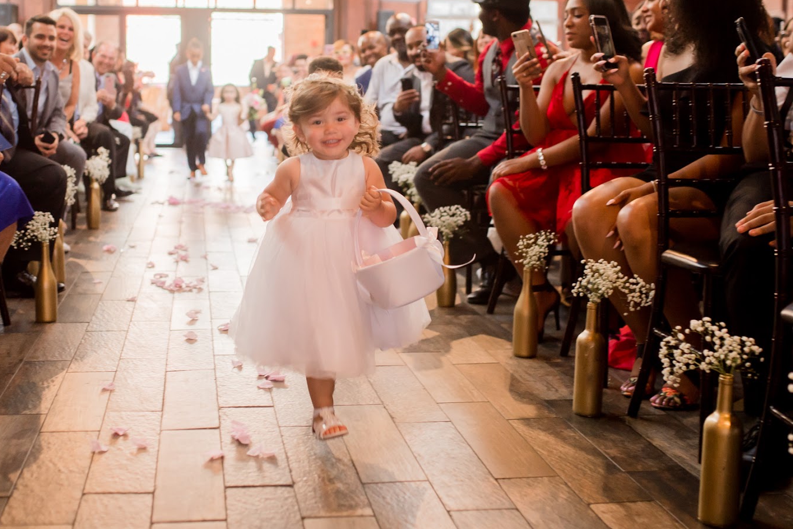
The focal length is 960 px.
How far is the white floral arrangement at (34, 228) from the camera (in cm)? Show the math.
Opposite edges: (10, 244), (57, 228)
Real size ≈ 22.5 cm
Apparent size = √((57 − 10)² + (244 − 228)²) = 50 px
Depth = focal length × real size ÷ apparent size = 960 × 22.5 ÷ 50 = 432.0 cm
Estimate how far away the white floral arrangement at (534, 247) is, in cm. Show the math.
Opposite edges: (516, 243), (553, 243)
Real size ≈ 14.9 cm
Apparent size = 553 − 516 = 37 px
Depth = focal length × real size ÷ apparent size = 960 × 14.9 ÷ 37 = 386.6 cm
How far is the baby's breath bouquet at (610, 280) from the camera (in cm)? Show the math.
Opposite edges: (577, 279), (654, 295)
Real size ≈ 25.4 cm
Apparent size = √((654 − 577)² + (295 − 279)²) = 79 px
Depth = focal length × real size ÷ apparent size = 960 × 25.4 ÷ 79 = 308.7 cm
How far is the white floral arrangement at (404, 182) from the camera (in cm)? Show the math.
Opposite edges: (410, 162), (414, 204)
Real size ≈ 25.7 cm
Apparent size = √((414 − 410)² + (204 − 162)²) = 42 px
Depth = focal length × real size ÷ apparent size = 960 × 25.7 ÷ 42 = 587.4 cm
